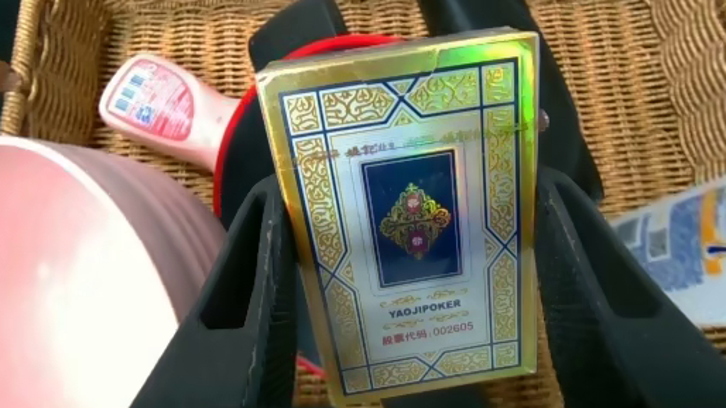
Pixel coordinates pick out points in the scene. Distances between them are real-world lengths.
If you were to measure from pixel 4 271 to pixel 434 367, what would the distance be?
0.194 meters

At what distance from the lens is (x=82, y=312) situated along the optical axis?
0.220 meters

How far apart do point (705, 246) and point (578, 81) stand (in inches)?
6.51

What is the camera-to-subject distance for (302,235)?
109 millimetres

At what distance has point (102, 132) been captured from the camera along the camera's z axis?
0.303m

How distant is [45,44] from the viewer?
26.3cm

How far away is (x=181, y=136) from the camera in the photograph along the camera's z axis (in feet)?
0.884

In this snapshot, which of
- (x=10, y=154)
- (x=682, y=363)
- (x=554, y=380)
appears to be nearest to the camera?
(x=682, y=363)

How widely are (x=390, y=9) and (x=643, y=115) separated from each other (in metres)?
0.187

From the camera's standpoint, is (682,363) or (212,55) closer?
(682,363)

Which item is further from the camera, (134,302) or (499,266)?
(134,302)

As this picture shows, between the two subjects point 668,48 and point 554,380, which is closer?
point 554,380

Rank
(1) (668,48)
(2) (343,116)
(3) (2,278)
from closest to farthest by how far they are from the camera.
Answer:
(2) (343,116)
(3) (2,278)
(1) (668,48)

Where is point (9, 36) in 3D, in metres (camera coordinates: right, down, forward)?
(-0.257, -0.122, 0.331)

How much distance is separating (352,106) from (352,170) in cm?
1.4

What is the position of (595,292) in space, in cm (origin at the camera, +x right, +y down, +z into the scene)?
(4.2, 1.6, 8.1)

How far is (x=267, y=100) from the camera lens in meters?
0.096

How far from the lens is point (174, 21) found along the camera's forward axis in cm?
32.7

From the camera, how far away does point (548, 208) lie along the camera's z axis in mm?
101

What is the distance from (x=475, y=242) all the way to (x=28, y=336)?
0.210 meters

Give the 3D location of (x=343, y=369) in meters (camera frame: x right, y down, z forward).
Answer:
(-0.005, 0.046, 0.127)

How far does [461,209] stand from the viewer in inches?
4.28

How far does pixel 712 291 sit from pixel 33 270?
0.287 metres
